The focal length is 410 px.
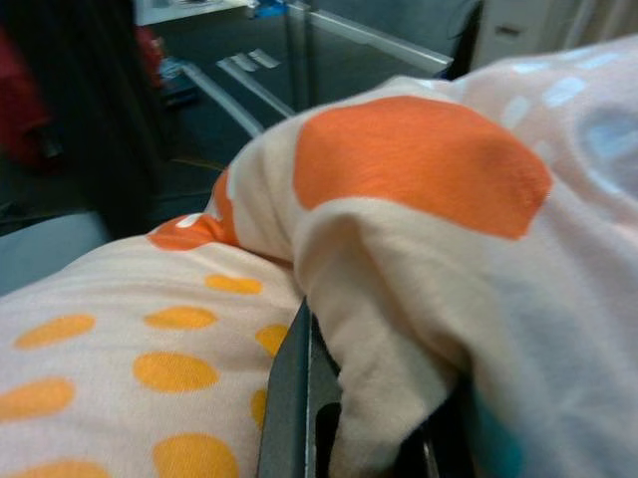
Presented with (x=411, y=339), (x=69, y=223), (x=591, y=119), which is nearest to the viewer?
(x=411, y=339)

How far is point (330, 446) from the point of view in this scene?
0.063m

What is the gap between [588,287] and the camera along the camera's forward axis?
0.067 metres

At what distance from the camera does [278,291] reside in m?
0.119

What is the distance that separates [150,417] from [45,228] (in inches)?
39.33

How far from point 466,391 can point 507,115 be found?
0.239 ft

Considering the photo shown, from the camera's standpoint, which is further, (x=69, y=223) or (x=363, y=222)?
(x=69, y=223)

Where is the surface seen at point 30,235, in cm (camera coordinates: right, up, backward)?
(-62.6, 0.7, -87.5)

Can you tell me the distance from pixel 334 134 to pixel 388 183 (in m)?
0.021

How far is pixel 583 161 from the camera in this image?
0.083 metres

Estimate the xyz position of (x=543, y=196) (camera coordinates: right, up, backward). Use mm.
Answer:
(40, 8, -73)

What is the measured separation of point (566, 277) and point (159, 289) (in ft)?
0.304

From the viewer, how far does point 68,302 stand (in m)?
0.097

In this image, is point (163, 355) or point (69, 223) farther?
point (69, 223)

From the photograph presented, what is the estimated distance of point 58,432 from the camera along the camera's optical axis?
0.065 meters

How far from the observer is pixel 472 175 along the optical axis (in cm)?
7.1

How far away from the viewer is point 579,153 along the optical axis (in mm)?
84

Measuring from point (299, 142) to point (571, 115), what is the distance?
62 mm

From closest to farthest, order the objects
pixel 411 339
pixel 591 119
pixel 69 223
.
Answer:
pixel 411 339, pixel 591 119, pixel 69 223

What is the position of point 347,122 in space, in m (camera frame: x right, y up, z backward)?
(0.006, 0.024, -0.085)

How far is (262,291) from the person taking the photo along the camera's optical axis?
4.60 inches

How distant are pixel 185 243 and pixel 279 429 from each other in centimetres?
8.9

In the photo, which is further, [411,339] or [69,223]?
[69,223]
